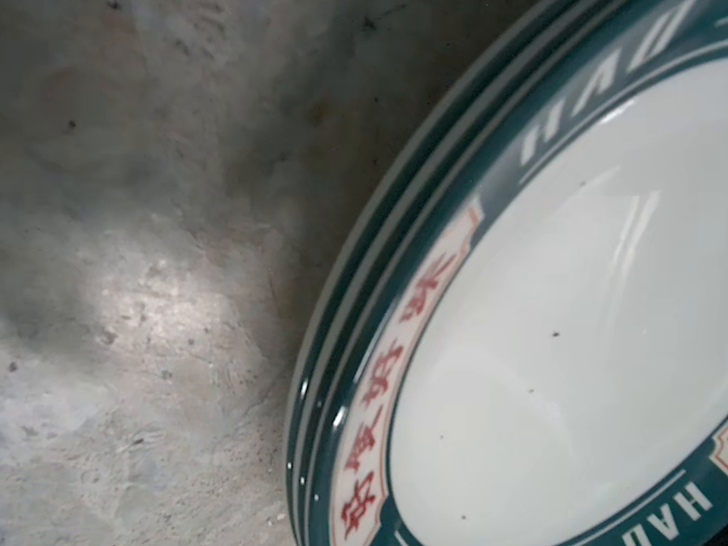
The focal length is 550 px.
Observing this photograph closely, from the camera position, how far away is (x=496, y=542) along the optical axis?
0.178m

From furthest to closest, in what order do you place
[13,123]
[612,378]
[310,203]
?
[612,378] → [310,203] → [13,123]

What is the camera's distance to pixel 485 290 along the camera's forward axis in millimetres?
131

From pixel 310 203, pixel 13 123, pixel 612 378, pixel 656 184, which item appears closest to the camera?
pixel 13 123

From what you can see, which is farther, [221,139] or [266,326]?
[266,326]

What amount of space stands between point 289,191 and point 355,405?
0.044 m

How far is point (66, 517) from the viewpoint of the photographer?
121 mm

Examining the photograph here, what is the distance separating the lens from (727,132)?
14.0cm

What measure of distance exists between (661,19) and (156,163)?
0.087 metres

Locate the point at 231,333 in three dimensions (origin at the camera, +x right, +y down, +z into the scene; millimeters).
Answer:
(-31, 13, 122)

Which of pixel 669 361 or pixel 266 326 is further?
pixel 669 361

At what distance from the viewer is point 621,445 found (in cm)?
19.0

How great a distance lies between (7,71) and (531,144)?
0.086m

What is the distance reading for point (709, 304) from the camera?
0.175 m

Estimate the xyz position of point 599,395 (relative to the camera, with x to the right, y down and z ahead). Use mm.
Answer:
(69, 35, 171)

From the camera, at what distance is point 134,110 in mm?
95

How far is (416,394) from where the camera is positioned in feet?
0.434

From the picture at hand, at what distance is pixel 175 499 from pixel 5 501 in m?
0.040

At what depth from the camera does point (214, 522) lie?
0.476 ft

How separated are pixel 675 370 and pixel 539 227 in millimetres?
89

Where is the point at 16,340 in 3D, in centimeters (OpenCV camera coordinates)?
(-6.9, 1.2, 9.9)

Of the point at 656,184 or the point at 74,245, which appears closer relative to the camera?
the point at 74,245

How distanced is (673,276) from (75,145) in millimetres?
151
